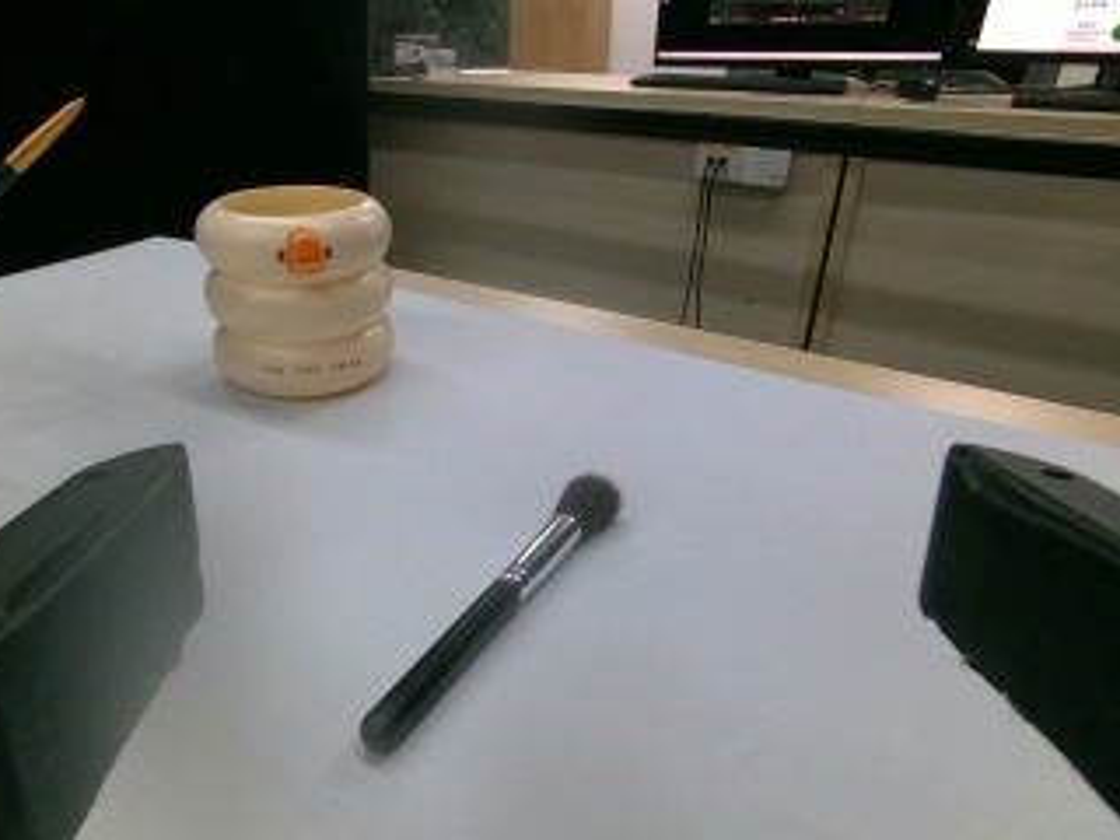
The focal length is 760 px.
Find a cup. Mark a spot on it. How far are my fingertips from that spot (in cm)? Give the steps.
Where the fingertips would meet: at (552, 462), depth ≈ 11.2 cm
Cup: at (288, 239), depth ≈ 36.7 cm
Ahead = object depth - fingertip depth = 36.7 - 11.2 = 25.5 cm
Right of the fingertips ≈ -10.7 cm
Down from the fingertips ≈ -9.3 cm
Straight-line distance = √(ahead² + right² + down²) = √(25.5² + (-10.7)² + (-9.3)²) = 29.2 cm
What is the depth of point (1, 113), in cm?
114.3
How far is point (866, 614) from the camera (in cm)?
26.6
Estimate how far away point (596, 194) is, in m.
1.587
